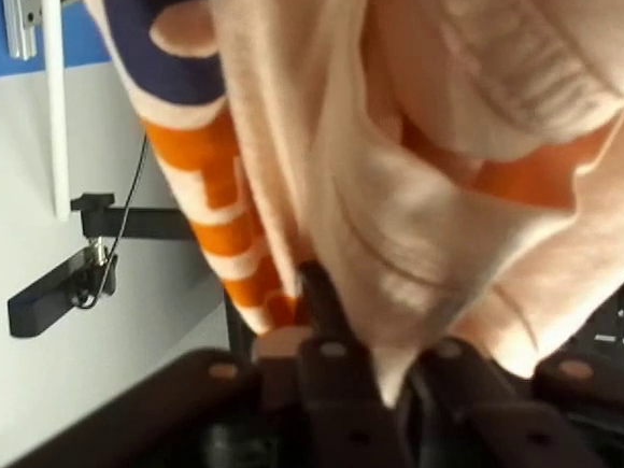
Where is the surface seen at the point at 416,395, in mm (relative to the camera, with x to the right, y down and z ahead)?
(17, 26, 133)

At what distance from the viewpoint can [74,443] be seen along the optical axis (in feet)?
0.328

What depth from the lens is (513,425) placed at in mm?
105

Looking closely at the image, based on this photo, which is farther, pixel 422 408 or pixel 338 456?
pixel 422 408

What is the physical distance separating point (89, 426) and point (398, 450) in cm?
4.0

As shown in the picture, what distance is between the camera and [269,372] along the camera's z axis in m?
0.128

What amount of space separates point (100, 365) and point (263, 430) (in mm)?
1746

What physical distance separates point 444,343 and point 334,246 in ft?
0.086

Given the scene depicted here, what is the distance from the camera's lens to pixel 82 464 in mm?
96

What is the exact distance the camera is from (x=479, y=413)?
4.29 inches

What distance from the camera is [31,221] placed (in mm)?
1452

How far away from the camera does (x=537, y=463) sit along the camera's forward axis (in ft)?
0.322

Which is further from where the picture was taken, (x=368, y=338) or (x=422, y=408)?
(x=368, y=338)

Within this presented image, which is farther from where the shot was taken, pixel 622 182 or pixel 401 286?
pixel 622 182

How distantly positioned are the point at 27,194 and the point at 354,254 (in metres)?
1.389

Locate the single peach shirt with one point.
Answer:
(455, 84)

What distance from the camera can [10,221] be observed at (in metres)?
1.392

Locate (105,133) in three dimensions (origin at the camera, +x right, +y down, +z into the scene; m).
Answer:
(-0.470, -0.228, 1.748)
